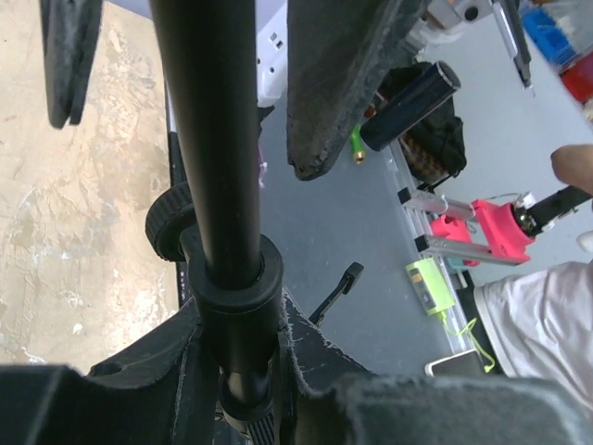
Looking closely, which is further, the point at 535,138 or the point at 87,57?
the point at 535,138

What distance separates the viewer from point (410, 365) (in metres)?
0.641

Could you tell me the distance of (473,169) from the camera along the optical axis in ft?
7.197

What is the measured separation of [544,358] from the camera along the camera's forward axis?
0.979 meters

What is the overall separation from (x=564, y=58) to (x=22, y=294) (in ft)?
9.540

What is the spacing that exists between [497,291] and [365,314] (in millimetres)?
614

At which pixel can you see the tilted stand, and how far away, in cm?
(208, 139), 5.1 cm

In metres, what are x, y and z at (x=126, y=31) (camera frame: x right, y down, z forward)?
(-0.266, -0.298, 0.603)

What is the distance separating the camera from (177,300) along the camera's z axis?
1.483 feet

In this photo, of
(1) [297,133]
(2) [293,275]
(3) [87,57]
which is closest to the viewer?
(3) [87,57]

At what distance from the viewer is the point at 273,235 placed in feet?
1.927

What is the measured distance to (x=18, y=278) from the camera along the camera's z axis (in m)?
0.358

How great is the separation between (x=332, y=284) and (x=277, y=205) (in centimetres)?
14.8

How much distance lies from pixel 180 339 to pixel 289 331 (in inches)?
1.01

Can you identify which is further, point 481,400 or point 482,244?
point 482,244

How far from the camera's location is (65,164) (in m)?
0.440

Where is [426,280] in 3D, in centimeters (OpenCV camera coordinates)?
(23.4, 10.5, 73.6)

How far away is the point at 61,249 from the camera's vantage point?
1.296ft
